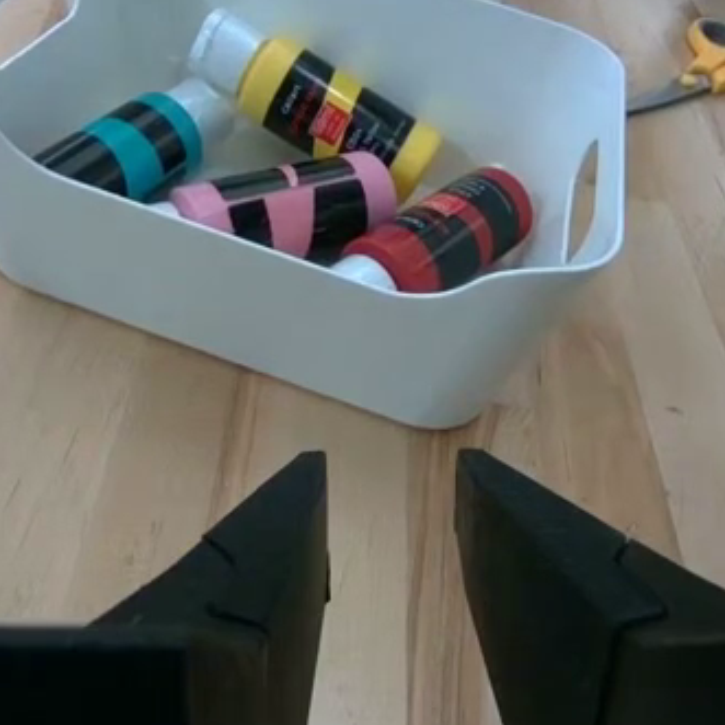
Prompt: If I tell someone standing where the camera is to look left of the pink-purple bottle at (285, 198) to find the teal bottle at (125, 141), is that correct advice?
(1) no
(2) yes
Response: (2)

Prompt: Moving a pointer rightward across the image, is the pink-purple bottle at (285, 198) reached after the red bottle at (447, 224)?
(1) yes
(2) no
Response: (2)

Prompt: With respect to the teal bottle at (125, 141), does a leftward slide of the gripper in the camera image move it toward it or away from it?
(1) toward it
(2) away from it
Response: (1)

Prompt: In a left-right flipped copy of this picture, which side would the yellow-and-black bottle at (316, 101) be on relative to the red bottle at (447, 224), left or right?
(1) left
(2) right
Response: (2)

